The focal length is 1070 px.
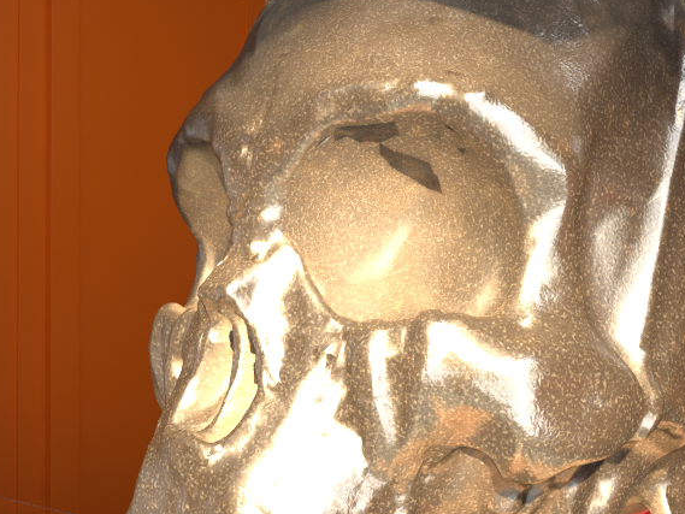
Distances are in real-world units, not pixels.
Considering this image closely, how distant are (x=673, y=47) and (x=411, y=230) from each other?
0.21 feet

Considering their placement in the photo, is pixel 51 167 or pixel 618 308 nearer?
pixel 618 308

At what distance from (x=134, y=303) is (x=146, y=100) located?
0.65m

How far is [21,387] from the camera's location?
3.12m

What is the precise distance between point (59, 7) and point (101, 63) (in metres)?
0.21

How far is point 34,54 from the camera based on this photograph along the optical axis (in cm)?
317

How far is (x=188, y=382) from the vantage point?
20 cm

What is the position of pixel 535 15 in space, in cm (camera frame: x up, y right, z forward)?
(5, 4, 20)

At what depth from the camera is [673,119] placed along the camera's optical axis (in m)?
0.21

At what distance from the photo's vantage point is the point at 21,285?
10.3ft

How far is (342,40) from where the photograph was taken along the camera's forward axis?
0.20 m

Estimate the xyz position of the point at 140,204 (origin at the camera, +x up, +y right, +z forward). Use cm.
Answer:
(17, -64, 342)

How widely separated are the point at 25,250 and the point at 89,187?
0.93ft

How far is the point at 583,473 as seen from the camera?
20 cm

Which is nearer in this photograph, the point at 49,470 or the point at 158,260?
the point at 49,470

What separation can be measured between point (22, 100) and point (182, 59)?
609 millimetres

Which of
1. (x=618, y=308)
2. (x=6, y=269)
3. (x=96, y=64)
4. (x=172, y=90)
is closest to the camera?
(x=618, y=308)

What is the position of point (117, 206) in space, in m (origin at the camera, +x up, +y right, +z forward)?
(0.16, -0.70, 3.36)

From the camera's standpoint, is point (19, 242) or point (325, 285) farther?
point (19, 242)

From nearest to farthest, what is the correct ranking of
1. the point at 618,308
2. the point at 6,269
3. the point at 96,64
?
1. the point at 618,308
2. the point at 6,269
3. the point at 96,64

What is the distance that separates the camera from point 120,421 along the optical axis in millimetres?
3352

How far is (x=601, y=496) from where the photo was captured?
0.21 meters
